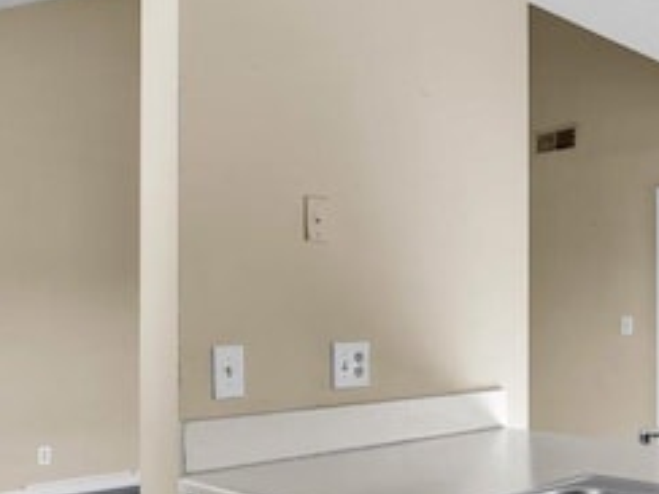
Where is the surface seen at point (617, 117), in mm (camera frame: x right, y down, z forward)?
(1792, -804, 5029)

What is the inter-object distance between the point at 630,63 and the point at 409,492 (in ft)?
13.4

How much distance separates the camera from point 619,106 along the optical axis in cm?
502

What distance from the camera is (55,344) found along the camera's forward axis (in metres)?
6.07

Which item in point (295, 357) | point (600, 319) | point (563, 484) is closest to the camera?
point (563, 484)

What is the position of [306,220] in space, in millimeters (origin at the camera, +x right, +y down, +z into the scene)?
(-42, -61, 2064)

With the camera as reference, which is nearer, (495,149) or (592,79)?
(495,149)

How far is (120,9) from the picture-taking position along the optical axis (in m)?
5.96

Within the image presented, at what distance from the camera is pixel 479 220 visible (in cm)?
248

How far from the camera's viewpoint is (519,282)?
2559 millimetres

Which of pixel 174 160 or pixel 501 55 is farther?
pixel 501 55

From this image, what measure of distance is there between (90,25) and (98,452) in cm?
292

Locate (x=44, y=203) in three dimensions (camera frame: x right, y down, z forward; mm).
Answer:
(-1857, -269, 6069)

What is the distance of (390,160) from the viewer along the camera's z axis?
2255 mm

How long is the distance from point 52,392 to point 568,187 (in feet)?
12.3

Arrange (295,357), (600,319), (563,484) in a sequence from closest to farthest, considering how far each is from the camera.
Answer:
(563,484) < (295,357) < (600,319)

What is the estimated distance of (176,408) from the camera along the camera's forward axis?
1830mm

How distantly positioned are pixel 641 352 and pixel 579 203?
1.04 meters

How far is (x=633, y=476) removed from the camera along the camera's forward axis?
5.53ft

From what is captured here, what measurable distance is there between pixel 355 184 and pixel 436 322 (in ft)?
1.50

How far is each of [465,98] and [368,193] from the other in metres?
0.50

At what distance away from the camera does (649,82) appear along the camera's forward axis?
15.9ft

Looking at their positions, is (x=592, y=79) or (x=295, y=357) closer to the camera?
(x=295, y=357)
